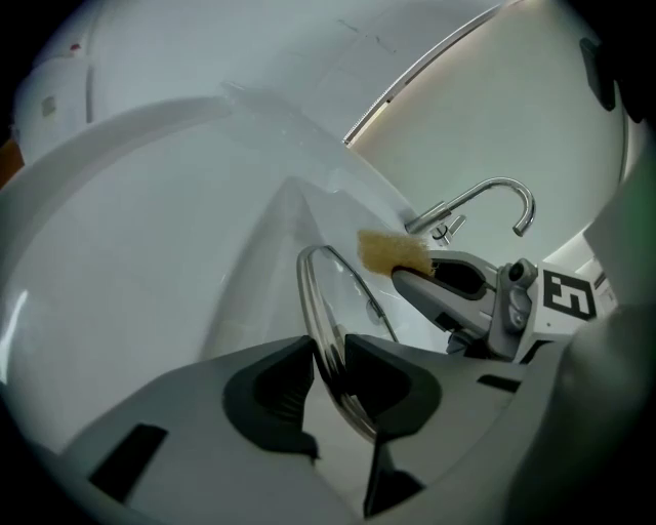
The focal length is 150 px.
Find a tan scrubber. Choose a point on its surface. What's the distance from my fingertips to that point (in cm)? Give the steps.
Where the fingertips would meet: at (338, 333), depth ≈ 11.0 cm
Tan scrubber: at (381, 252), depth ≈ 15.1 cm
Forward = object depth - fingertip depth = 15.1 - 11.0 = 4.1 cm
Right of the fingertips ≈ 4.6 cm
Down from the fingertips ≈ -6.3 cm
Straight-line distance = sqrt(forward^2 + right^2 + down^2) = sqrt(4.1^2 + 4.6^2 + (-6.3)^2) = 8.8 cm
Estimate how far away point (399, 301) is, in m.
0.413
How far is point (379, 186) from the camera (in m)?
0.304
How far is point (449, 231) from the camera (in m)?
0.324
